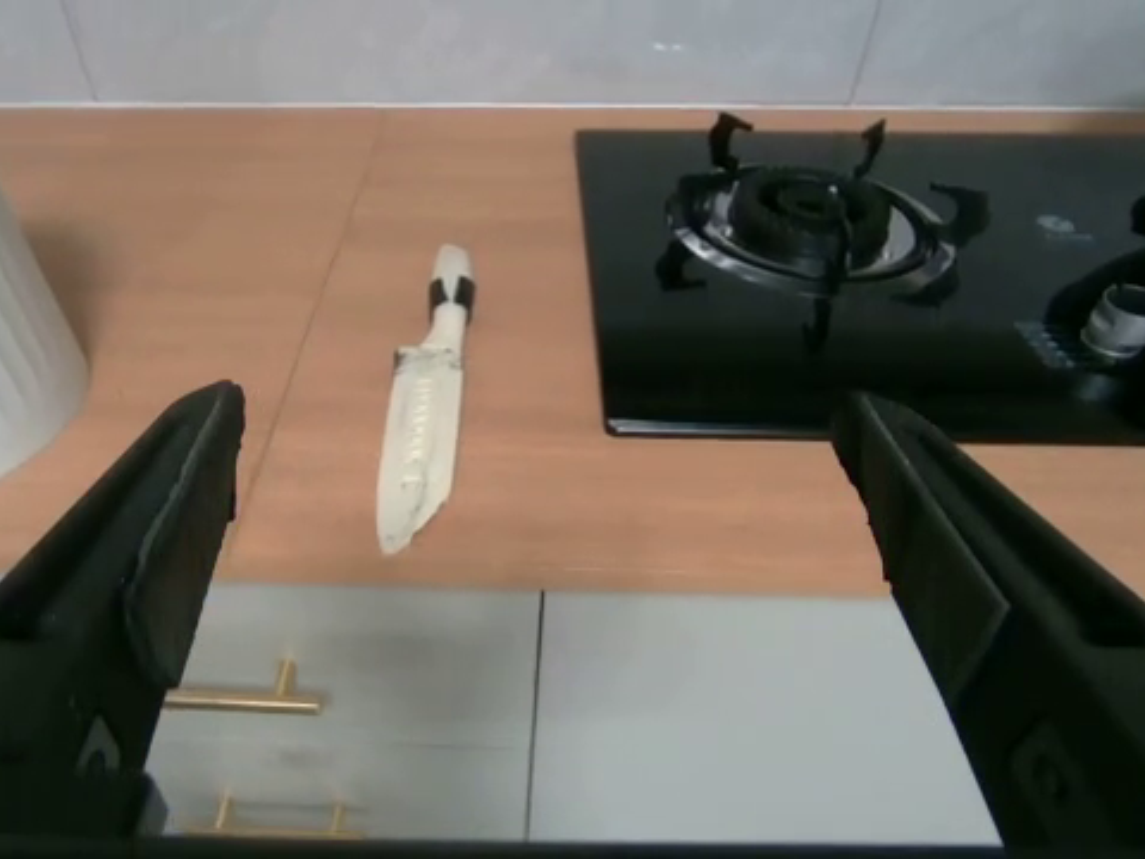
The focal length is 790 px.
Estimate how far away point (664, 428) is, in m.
0.442
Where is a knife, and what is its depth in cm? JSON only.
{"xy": [418, 464], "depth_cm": 40.8}
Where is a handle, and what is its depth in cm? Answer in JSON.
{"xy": [280, 702], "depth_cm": 46.7}
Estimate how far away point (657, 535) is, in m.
0.393
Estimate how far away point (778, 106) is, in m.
0.781
